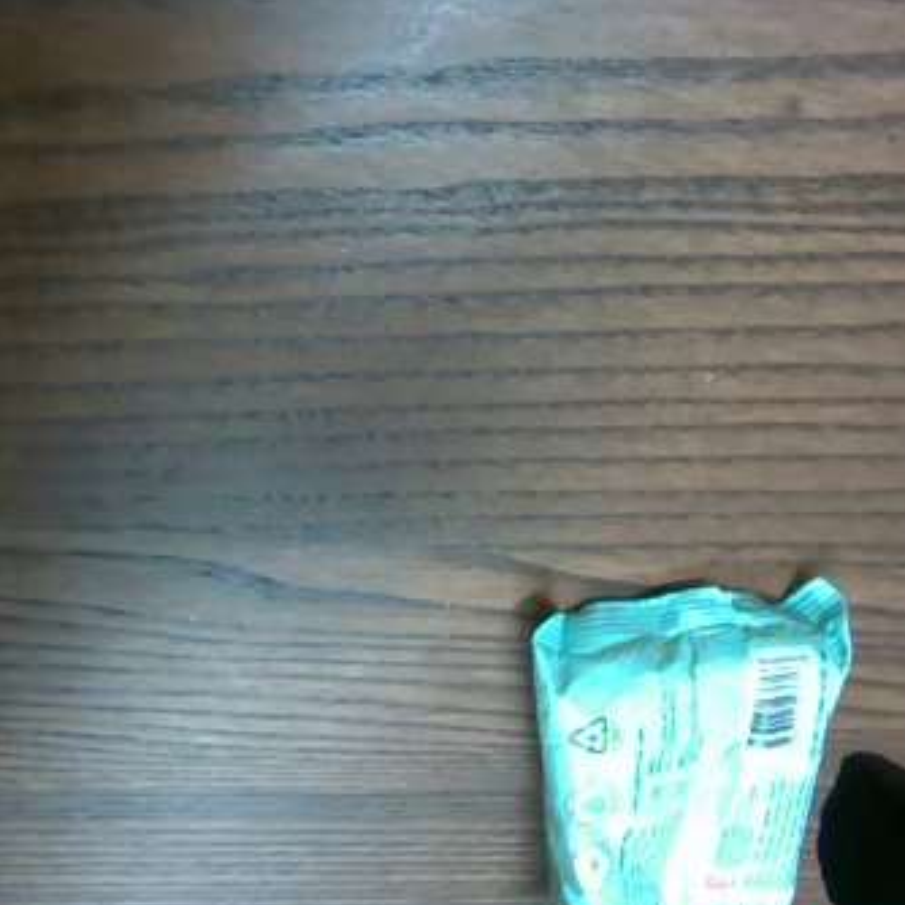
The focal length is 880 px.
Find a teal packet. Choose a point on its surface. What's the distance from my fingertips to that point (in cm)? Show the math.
Where the fingertips would meet: at (378, 793), depth ~ 9.5 cm
Teal packet: at (689, 678), depth ~ 20.0 cm
Forward = object depth - fingertip depth = 20.0 - 9.5 = 10.5 cm
Right of the fingertips ~ 7.0 cm
Down from the fingertips ~ 1.1 cm
Distance = sqrt(forward**2 + right**2 + down**2) = sqrt(10.5**2 + 7.0**2 + 1.1**2) = 12.7 cm
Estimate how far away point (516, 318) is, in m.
0.18
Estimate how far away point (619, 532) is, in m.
0.20
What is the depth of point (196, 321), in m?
0.17
